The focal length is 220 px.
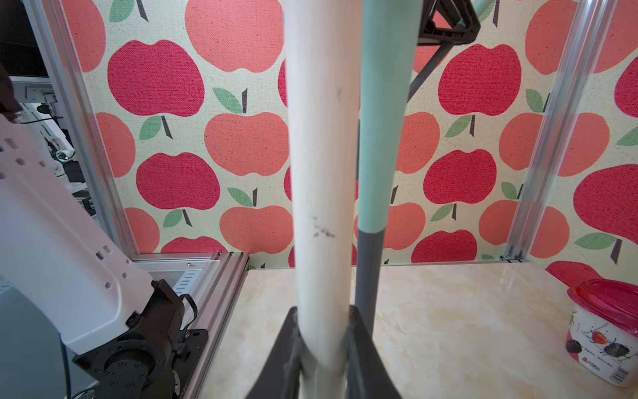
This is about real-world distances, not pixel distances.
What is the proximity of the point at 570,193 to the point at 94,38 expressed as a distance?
104.3 cm

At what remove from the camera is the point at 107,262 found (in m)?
0.213

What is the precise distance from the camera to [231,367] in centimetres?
33.3

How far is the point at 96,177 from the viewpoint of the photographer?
19.01 inches

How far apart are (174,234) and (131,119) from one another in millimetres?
264

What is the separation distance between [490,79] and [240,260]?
2.293 feet

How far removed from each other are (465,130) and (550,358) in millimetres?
410

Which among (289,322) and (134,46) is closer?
(289,322)

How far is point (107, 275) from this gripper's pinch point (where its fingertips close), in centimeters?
23.1

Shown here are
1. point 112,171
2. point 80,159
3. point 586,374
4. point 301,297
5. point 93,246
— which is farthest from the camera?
point 112,171

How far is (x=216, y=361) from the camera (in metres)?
0.341

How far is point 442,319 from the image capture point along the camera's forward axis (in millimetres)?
408

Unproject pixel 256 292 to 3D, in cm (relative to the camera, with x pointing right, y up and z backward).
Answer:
(-13.5, -19.6, -46.6)

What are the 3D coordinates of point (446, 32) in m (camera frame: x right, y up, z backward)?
(0.102, 0.120, -0.180)

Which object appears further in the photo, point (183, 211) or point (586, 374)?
point (183, 211)

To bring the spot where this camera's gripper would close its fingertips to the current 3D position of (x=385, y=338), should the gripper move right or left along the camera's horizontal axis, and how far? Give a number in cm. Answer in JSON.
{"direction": "right", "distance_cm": 10.7}

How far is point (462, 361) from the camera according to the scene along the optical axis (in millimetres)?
340

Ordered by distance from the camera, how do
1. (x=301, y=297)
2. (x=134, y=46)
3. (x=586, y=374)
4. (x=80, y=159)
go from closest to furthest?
1. (x=301, y=297)
2. (x=586, y=374)
3. (x=134, y=46)
4. (x=80, y=159)

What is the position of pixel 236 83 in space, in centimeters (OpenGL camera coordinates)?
(-17.4, 20.9, -46.0)

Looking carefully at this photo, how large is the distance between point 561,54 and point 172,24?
804mm

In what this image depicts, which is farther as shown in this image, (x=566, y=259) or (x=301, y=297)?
(x=566, y=259)

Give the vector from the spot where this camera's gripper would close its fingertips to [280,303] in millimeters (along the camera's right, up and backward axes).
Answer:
(-79, -153, -344)

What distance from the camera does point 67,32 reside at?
0.418 m

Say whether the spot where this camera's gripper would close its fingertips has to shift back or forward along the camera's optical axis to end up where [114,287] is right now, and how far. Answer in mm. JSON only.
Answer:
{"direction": "forward", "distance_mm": 116}

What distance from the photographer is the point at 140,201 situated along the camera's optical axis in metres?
0.535

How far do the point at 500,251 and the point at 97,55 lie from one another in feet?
3.457

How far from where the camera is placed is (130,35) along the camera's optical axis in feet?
1.406
